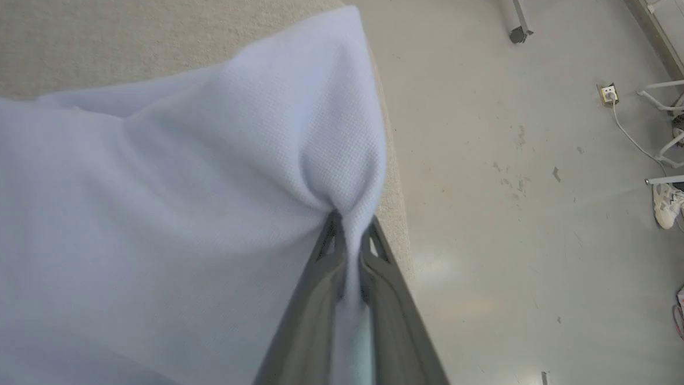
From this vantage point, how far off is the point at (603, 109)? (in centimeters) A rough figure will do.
127
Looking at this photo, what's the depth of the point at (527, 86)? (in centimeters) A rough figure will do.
106
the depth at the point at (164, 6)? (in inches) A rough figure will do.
8
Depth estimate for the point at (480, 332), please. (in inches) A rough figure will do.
29
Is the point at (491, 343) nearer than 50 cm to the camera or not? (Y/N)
N
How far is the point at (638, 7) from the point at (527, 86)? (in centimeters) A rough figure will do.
168
